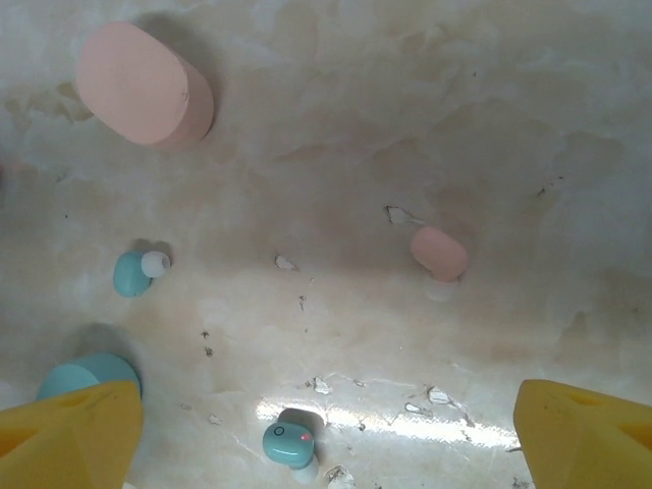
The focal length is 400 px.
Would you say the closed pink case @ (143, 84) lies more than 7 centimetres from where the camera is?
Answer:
yes
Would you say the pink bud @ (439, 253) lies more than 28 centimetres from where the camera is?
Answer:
no
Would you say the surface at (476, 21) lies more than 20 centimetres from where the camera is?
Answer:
no
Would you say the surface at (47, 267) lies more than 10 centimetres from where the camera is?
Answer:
yes
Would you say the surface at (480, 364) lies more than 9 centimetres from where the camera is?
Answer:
yes
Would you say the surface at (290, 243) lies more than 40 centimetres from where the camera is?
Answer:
no
